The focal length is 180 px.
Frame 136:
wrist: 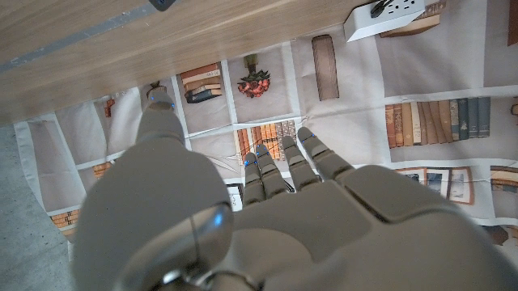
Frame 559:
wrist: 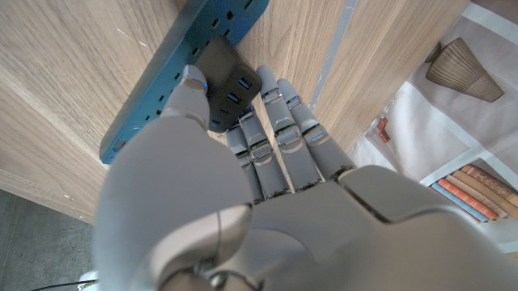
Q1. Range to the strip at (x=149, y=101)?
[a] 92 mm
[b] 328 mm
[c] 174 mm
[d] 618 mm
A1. [c] 174 mm

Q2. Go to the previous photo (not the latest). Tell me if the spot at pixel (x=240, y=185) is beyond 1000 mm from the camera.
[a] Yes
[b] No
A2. [b] No

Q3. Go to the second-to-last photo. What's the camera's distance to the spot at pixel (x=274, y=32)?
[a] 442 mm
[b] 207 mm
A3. [a] 442 mm

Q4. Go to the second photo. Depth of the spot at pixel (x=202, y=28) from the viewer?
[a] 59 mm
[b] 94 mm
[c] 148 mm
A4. [c] 148 mm

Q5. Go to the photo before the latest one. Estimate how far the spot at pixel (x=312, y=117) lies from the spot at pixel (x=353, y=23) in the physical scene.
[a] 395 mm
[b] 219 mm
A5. [b] 219 mm

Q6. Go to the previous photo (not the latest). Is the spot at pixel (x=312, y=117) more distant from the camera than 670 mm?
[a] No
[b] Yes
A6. [a] No

